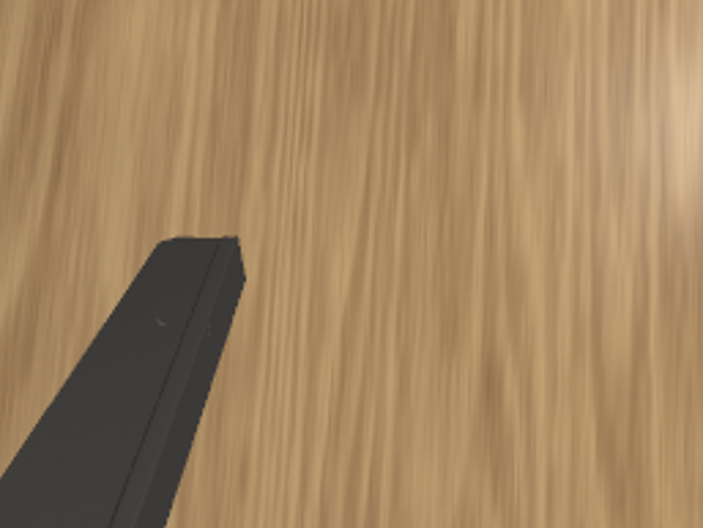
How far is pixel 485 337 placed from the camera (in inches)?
7.84

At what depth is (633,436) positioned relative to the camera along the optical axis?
192mm

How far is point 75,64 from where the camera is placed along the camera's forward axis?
0.722ft

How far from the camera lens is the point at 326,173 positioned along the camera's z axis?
207mm
